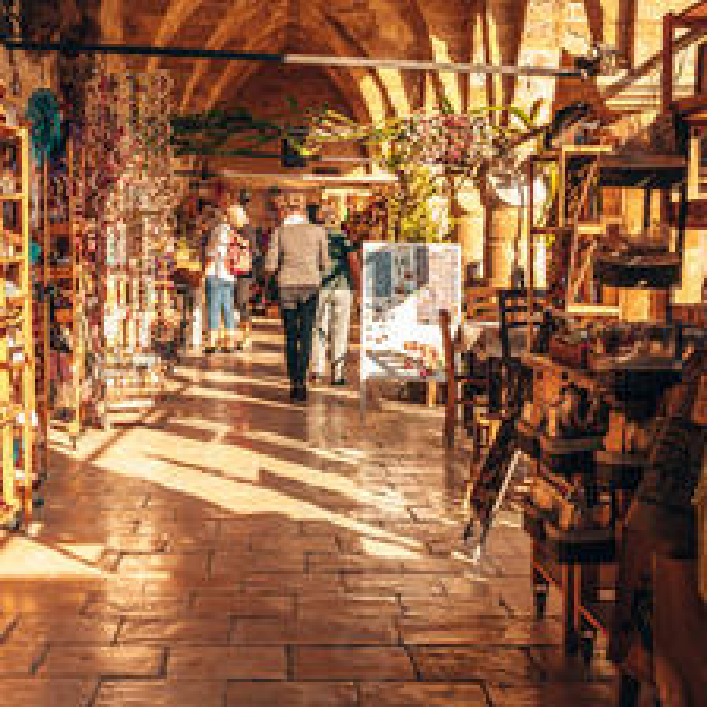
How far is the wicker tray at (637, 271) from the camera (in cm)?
358.6
